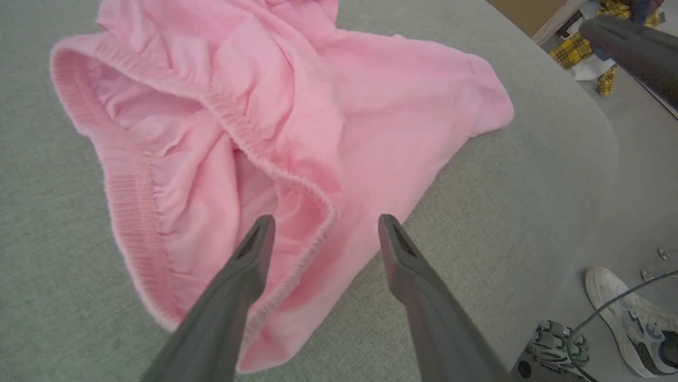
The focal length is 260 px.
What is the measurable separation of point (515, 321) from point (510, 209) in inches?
3.46

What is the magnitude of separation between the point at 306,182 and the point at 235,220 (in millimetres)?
45

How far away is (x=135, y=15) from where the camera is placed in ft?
0.50

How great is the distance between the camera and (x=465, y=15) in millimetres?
369

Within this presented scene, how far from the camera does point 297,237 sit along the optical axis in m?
0.14

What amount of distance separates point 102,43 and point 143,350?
15.8cm

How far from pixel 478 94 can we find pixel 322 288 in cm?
21.7

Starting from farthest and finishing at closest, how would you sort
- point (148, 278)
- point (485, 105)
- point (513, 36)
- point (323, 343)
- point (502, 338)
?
point (513, 36), point (485, 105), point (502, 338), point (323, 343), point (148, 278)

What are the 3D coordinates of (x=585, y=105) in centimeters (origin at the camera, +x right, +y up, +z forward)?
(34.7, 11.2, 35.3)

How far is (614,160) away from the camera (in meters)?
0.32

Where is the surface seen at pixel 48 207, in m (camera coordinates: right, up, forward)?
(-0.145, -0.011, 0.126)

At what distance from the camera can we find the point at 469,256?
190 mm

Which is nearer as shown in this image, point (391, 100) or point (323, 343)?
point (323, 343)

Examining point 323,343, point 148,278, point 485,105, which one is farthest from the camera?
point 485,105

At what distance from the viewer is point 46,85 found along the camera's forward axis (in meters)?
0.16

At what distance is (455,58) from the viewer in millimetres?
239

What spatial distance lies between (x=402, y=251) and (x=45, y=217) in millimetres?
170

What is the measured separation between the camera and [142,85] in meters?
0.15

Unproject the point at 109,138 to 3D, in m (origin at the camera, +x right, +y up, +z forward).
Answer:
(-0.121, 0.025, 0.136)

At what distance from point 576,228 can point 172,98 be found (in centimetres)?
34.6

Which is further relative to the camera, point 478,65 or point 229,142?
point 478,65

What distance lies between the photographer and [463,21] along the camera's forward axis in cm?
35.4
